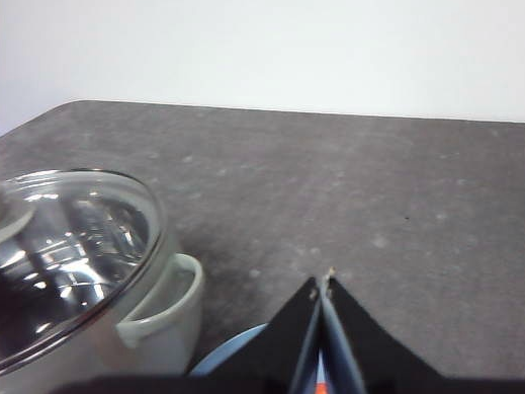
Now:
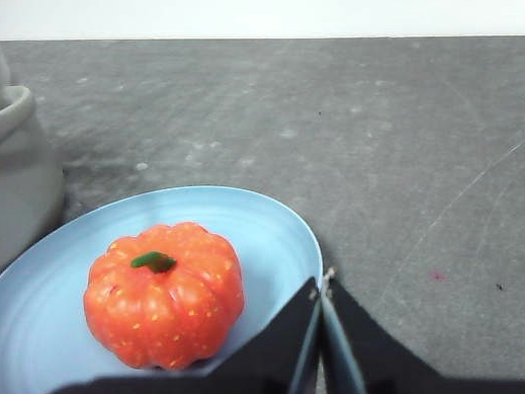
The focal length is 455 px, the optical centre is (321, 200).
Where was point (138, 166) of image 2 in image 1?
[251, 273]
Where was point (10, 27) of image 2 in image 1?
[115, 90]
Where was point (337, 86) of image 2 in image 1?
[420, 183]
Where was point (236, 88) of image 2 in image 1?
[326, 179]
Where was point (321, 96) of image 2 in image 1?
[406, 196]
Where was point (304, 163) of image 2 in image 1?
[399, 281]
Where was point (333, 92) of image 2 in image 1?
[417, 191]
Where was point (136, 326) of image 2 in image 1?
out of view
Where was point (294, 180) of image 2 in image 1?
[392, 302]
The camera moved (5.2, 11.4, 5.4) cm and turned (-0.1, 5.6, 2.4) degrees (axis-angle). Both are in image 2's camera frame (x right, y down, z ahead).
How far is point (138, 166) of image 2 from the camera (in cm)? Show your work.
In image 1: (251, 273)
Lens distortion: small
Without the rotation = (251, 273) rotated by (0.1, -5.6, -2.4) degrees = (208, 277)
Disparity in y = 277 - 166 = 111 px
Pixels from centre = 277 - 200 = 77 px
Depth = (focal length * move down - pixels from centre * move ahead) / disparity = (455 * 11.4 - 77 * 5.4) / 111 = (5187 - 415.8) / 111 = 4771.2 / 111 = 43.0 cm
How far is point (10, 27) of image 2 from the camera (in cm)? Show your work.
In image 1: (115, 90)
Lens distortion: small
Without the rotation = (115, 90) rotated by (0.1, -5.6, -2.4) degrees = (54, 94)
Disparity in y = 94 - 27 = 67 px
Pixels from centre = 94 - 200 = -106 px
Depth = (focal length * move down - pixels from centre * move ahead) / disparity = (455 * 11.4 - (-106) * 5.4) / 67 = (5187 - (-572.4)) / 67 = 5759.4 / 67 = 86.0 cm
